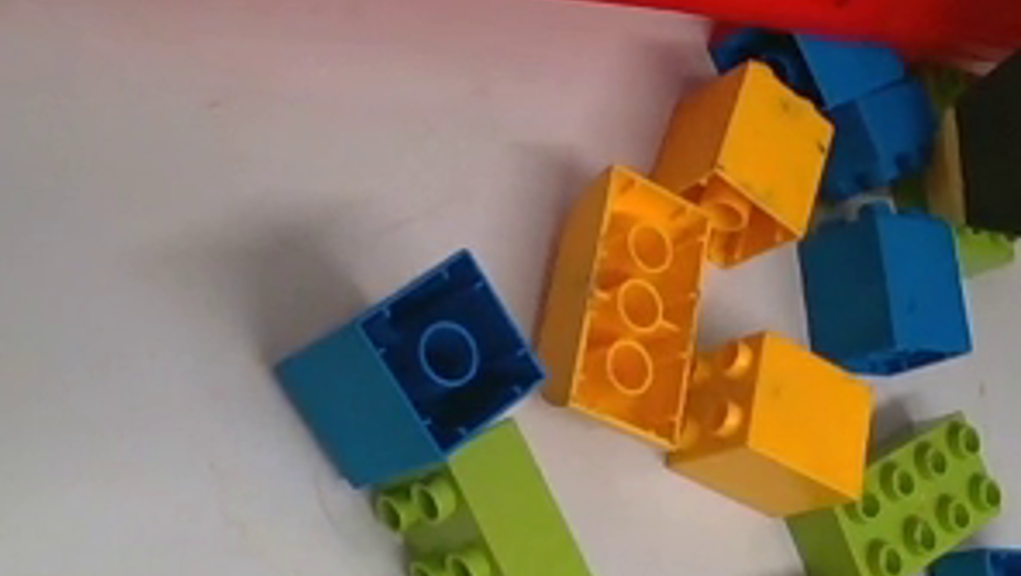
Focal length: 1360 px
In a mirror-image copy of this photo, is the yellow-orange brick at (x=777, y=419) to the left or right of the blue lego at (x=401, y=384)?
Left.
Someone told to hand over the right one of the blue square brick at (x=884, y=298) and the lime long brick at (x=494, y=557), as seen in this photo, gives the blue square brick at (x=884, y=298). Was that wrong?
No.
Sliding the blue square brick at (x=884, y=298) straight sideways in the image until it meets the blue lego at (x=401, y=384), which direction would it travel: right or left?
Left.
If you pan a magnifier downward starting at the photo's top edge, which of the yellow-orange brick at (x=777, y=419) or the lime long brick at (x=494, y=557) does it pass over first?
The yellow-orange brick.
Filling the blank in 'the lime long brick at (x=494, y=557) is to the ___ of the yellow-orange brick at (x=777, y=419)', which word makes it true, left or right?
Left.
